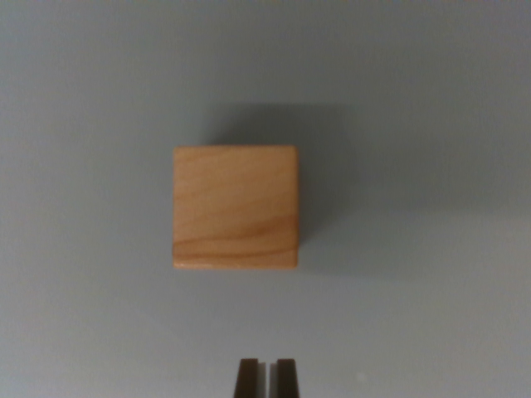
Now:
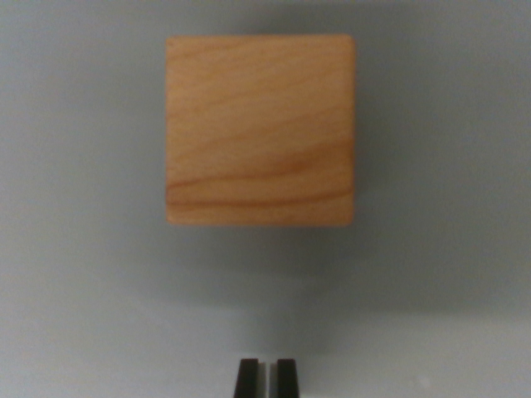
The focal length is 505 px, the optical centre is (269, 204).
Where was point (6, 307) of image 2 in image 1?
[53, 322]
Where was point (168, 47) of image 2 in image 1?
[175, 153]
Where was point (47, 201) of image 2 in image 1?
[85, 245]
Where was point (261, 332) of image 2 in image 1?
[241, 340]
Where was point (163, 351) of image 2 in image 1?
[169, 354]
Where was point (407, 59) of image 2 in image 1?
[345, 143]
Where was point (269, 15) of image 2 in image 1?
[246, 111]
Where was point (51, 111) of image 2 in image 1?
[88, 180]
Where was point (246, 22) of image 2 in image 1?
[230, 117]
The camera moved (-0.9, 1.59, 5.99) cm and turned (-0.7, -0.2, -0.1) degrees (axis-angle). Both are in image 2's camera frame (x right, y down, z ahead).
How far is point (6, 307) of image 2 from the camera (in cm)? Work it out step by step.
Match in image 1: (53, 322)
Lens distortion: small
With the camera's turn undone = (53, 322) rotated by (0.7, 0.2, 0.1) degrees = (55, 315)
Shift in x = 55 - 6 = 49 px
Pixels from centre = 55 - 269 = -214 px
Depth = (focal length * move right - pixels from centre * move ahead) / shift = (505 * (-0.9) - (-214) * 5.99) / 49 = (-454.5 - (-1281.86)) / 49 = 827.36 / 49 = 16.9 cm
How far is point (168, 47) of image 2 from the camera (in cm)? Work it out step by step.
Match in image 1: (175, 153)
Lens distortion: small
With the camera's turn undone = (175, 153) rotated by (0.7, 0.2, 0.1) degrees = (177, 147)
Shift in y = 147 - 47 = 100 px
Pixels from centre = 147 - 204 = -57 px
Depth = (focal length * move down - pixels from centre * move ahead) / shift = (505 * 1.59 - (-57) * 5.99) / 100 = (802.95 - (-341.43)) / 100 = 1144.38 / 100 = 11.4 cm
